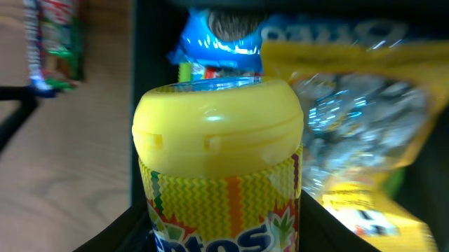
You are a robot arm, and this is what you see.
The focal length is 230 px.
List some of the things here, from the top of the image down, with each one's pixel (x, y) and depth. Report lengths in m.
blue oreo packet: [209, 37]; 0.162 m
colorful candy wrapper: [55, 47]; 0.231 m
colorful candy wrapper: [188, 71]; 0.190 m
colorful candy wrapper: [371, 113]; 0.129 m

